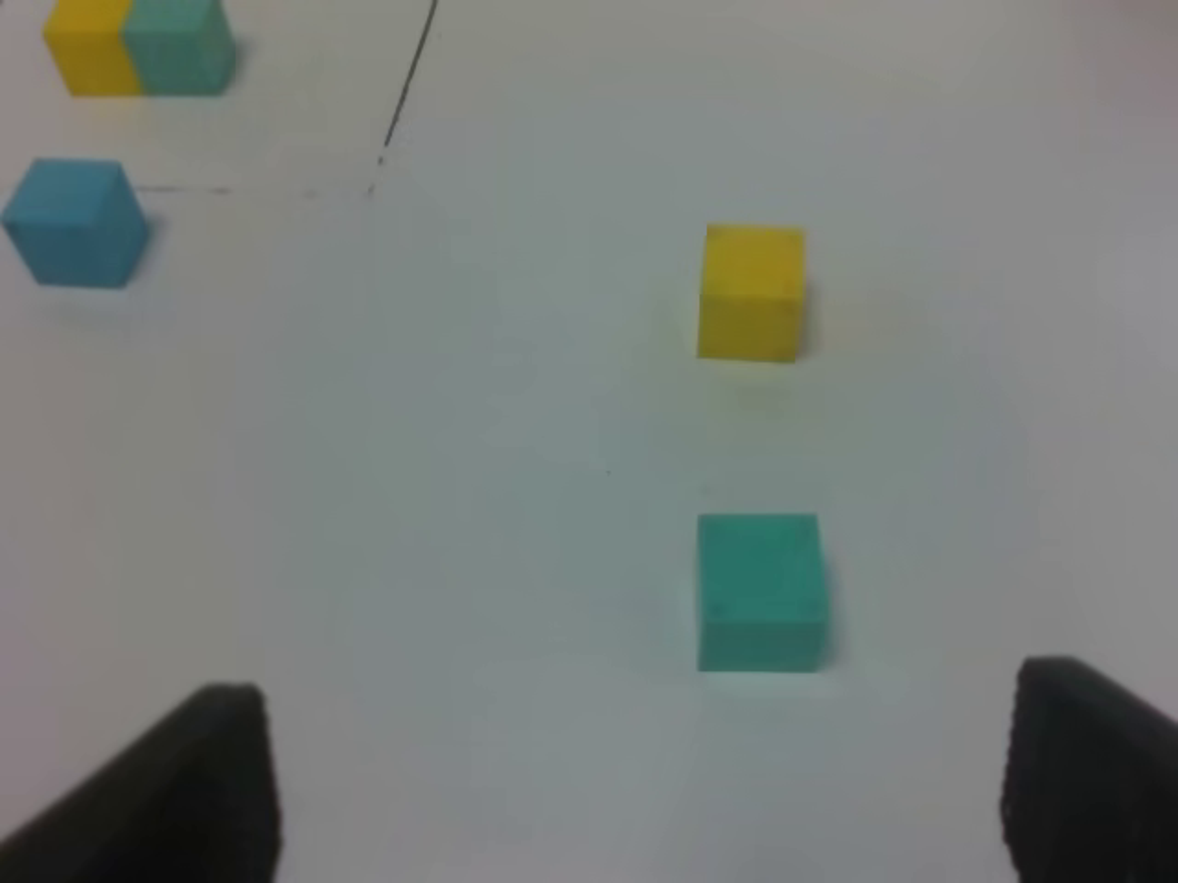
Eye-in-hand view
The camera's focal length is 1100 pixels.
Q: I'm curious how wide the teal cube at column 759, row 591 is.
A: 4.3 centimeters.
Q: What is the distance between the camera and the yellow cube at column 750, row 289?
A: 43.9 centimeters.
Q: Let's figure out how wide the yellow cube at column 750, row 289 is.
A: 4.0 centimeters.
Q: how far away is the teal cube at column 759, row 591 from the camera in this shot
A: 36.0 centimeters.
